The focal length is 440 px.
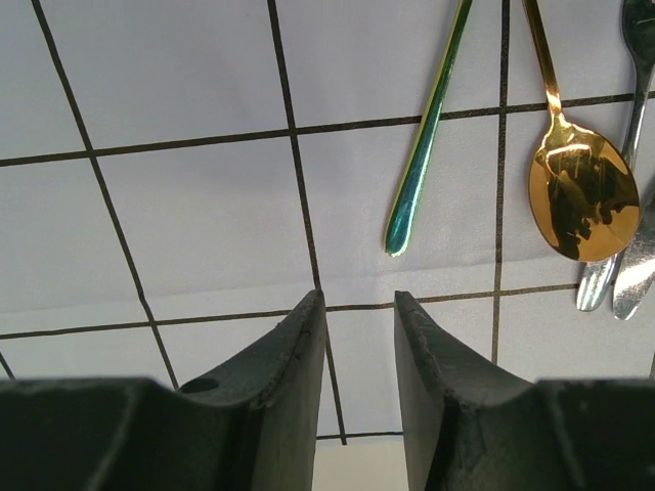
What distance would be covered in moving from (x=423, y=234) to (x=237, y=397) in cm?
13.8

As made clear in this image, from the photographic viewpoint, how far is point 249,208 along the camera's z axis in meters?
0.189

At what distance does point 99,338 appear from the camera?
22.4cm

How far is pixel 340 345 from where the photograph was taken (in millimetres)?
216

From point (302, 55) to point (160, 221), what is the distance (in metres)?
0.092

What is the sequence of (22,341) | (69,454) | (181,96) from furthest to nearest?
(22,341) → (181,96) → (69,454)

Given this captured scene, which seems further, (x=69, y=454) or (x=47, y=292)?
(x=47, y=292)

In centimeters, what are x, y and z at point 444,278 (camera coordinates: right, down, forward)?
(5.4, 1.5, 19.7)

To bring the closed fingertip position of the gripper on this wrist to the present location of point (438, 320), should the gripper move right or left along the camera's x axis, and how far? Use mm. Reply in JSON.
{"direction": "right", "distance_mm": 42}

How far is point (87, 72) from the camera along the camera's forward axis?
0.559 ft

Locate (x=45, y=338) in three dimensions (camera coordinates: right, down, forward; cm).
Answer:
(-13.8, 4.6, 22.6)

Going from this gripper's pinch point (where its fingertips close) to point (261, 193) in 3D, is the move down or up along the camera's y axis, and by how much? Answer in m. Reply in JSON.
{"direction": "up", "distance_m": 0.040}

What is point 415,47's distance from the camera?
15.7 cm

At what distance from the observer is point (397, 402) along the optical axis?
0.229m

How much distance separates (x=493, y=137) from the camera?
16.9 centimetres

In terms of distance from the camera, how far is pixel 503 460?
4.2cm

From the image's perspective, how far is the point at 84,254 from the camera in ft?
0.670

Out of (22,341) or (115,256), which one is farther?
(22,341)

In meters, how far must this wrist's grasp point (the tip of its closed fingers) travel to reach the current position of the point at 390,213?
0.051

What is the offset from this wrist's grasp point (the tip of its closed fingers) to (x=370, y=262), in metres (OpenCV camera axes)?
(0.009, -0.011, 0.047)

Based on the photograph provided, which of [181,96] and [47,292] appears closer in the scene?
[181,96]

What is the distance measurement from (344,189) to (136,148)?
0.277ft

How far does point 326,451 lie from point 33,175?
0.649 feet

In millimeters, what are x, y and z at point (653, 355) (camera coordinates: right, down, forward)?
(164, 56, 207)

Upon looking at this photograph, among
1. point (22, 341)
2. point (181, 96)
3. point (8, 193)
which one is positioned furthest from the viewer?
point (22, 341)

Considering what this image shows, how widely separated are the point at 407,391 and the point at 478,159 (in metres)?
0.112

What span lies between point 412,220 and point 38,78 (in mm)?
154
